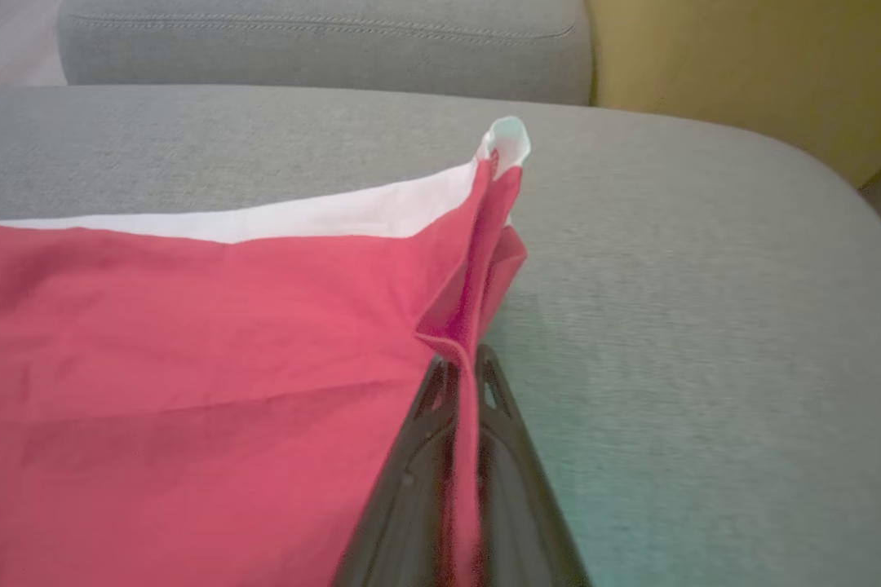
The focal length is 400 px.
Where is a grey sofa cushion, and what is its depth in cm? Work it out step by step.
Pixel: (459, 47)
Edge pixels: (60, 51), (590, 51)
Size in pixels = 590 - 60 = 530 px
True size ≈ 52.8 cm
Depth = focal length * true size / size in pixels = 400 * 52.8 / 530 = 39.8 cm
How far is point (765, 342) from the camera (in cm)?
17.1
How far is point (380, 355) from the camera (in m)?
0.15
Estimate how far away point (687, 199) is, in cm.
21.3
